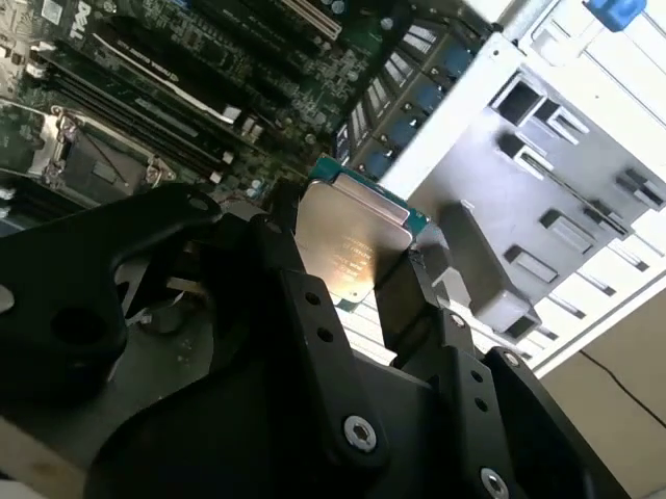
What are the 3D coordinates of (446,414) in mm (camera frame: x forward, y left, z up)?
(82, -23, -33)

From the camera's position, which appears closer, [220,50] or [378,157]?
[378,157]

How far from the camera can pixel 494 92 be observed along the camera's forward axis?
6.61 inches

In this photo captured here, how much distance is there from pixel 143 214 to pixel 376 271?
84 mm

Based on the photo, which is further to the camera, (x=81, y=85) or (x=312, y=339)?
(x=81, y=85)

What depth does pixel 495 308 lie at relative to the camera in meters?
0.267

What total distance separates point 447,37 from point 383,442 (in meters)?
0.193

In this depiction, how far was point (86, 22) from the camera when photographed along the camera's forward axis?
0.950 feet

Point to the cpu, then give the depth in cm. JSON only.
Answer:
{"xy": [349, 244], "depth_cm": 14.5}

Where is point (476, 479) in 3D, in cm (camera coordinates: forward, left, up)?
(6.5, -2.3, -3.7)

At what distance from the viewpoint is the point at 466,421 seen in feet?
0.251

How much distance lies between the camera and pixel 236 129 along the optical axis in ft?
0.866

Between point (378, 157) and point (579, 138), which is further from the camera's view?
point (579, 138)

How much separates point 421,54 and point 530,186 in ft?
0.682

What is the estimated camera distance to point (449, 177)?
1.204 ft

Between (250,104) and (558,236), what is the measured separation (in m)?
0.304

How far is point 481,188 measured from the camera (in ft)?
1.221

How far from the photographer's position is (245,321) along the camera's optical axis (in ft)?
0.309
